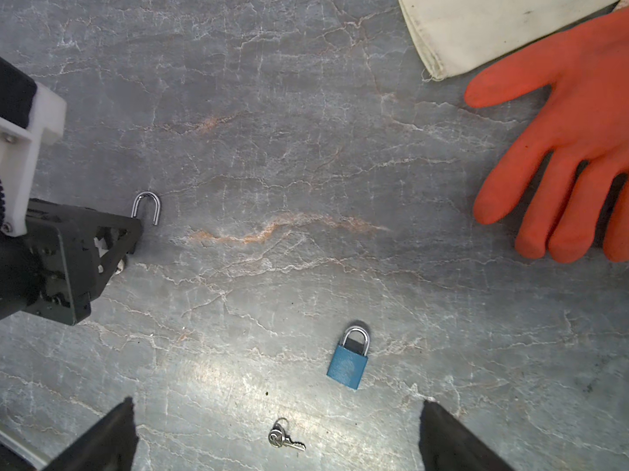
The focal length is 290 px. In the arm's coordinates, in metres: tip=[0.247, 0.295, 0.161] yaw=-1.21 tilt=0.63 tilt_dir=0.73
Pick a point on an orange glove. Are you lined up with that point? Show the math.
Orange glove: at (613, 118)
Going straight down, the gripper lands at: (320, 339)
Gap right in the picture: about 0.191 m
Gap up in the picture: about 0.138 m
Picture right, in the arm's axes = (cos(yaw), sin(yaw)) = (cos(-1.21), sin(-1.21)) = (0.353, -0.936)
Picture up, in the arm's axes = (-sin(yaw), cos(yaw)) = (0.936, 0.353)
Move = gap right * picture right + gap up * picture up = 0.191 * (0.353, -0.936) + 0.138 * (0.936, 0.353) = (0.197, -0.130) m
Goal = tip + move = (0.247, 0.295) + (0.197, -0.130) = (0.444, 0.165) m
Length of the move = sqrt(0.197^2 + (-0.130)^2) = 0.236 m
Lined up (within 0.02 m)? 0.236 >= 0.02, so no
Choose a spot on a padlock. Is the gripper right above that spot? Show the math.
Padlock: at (346, 369)
Going straight down, the gripper lands at: (320, 339)
Gap right in the picture: about 0.020 m
Gap up in the picture: about -0.018 m
Picture right, in the arm's axes = (cos(yaw), sin(yaw)) = (cos(-1.21), sin(-1.21)) = (0.353, -0.936)
Picture up, in the arm's axes = (-sin(yaw), cos(yaw)) = (0.936, 0.353)
Move = gap right * picture right + gap up * picture up = 0.020 * (0.353, -0.936) + (-0.018) * (0.936, 0.353) = (-0.010, -0.025) m
Goal = tip + move = (0.247, 0.295) + (-0.010, -0.025) = (0.237, 0.270) m
Length of the move = sqrt((-0.010)^2 + (-0.025)^2) = 0.027 m
Lined up (within 0.02 m)? 0.027 >= 0.02, so no
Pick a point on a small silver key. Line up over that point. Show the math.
Small silver key: at (279, 440)
Going straight down, the gripper lands at: (320, 339)
Gap right in the picture: about -0.035 m
Gap up in the picture: about -0.076 m
Picture right, in the arm's axes = (cos(yaw), sin(yaw)) = (cos(-1.21), sin(-1.21)) = (0.353, -0.936)
Picture up, in the arm's axes = (-sin(yaw), cos(yaw)) = (0.936, 0.353)
Move = gap right * picture right + gap up * picture up = -0.035 * (0.353, -0.936) + (-0.076) * (0.936, 0.353) = (-0.083, 0.006) m
Goal = tip + move = (0.247, 0.295) + (-0.083, 0.006) = (0.164, 0.301) m
Length of the move = sqrt((-0.083)^2 + 0.006^2) = 0.083 m
Lined up already (within 0.02 m)? 0.083 >= 0.02, so no
